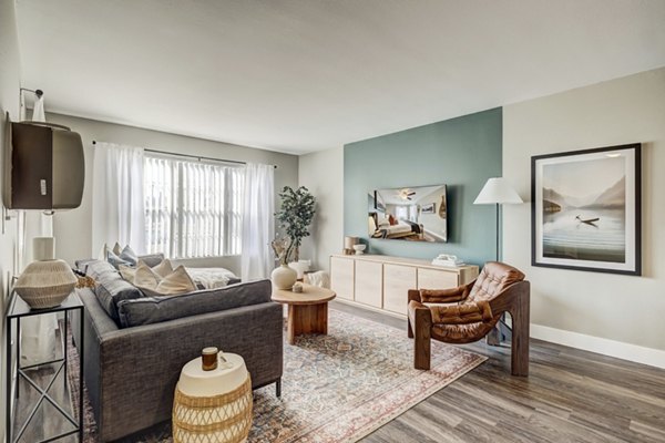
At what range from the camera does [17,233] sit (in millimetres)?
2480

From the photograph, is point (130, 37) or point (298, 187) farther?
point (298, 187)

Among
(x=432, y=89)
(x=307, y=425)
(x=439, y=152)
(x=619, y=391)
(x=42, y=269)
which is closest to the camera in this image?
(x=42, y=269)

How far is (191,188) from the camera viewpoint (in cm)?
509

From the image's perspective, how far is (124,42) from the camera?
7.82ft

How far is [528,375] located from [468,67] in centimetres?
258

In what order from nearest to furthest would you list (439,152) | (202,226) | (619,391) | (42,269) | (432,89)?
(42,269), (619,391), (432,89), (439,152), (202,226)

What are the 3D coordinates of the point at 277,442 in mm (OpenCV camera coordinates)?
(-303, 1222, 1817)

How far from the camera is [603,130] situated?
3.08m

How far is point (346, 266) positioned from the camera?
4887 mm

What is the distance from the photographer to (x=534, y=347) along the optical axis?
10.7ft

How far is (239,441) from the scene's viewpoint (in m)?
1.65

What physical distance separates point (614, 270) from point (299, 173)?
499 cm

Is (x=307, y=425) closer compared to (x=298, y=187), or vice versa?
(x=307, y=425)

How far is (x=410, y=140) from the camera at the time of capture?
4660 millimetres

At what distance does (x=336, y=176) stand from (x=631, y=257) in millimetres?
4034

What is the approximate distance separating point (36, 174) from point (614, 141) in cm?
434

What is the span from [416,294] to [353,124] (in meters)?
2.39

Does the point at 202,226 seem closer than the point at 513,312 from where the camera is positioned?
No

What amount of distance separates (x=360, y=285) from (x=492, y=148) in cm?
241

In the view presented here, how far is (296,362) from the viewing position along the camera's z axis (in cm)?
283

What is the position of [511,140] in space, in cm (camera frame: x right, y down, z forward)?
(199, -90, 365)

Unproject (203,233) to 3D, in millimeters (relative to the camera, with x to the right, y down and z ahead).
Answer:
(-2052, 185, 5227)
